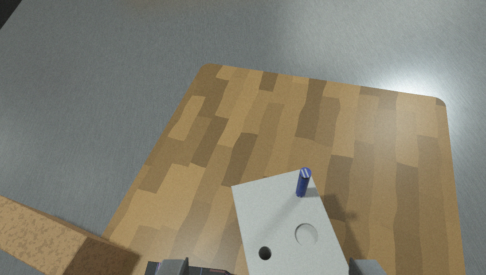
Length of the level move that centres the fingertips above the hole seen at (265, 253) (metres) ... 0.014 meters
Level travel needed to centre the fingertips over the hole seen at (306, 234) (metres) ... 0.038 meters
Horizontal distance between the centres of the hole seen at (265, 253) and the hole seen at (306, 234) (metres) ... 0.033 meters
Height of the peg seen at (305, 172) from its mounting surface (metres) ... 0.039 meters
